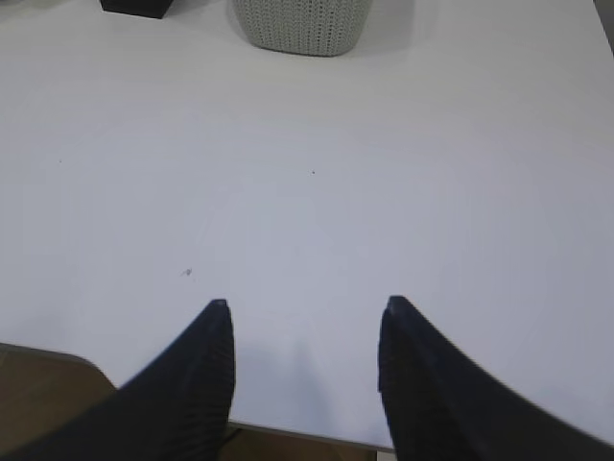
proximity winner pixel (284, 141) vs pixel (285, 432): pixel (285, 432)
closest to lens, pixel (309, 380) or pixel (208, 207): pixel (309, 380)
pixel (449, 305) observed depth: 34.6cm
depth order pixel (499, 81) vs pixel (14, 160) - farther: pixel (499, 81)
